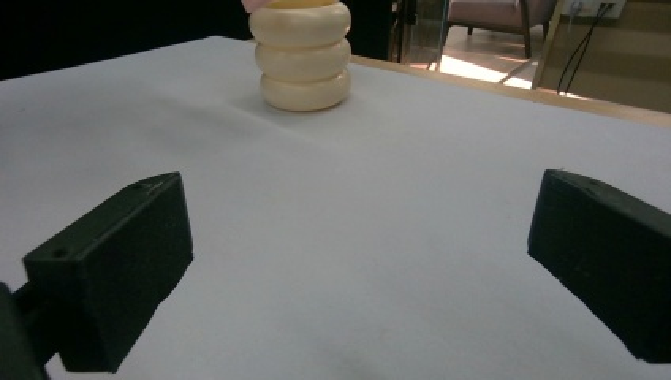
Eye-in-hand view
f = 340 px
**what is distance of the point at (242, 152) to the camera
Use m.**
0.303

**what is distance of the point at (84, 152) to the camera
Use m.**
0.311

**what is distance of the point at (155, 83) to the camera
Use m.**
0.465

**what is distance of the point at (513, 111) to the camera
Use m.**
0.359

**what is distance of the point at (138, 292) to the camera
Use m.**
0.070

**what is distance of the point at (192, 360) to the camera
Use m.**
0.151

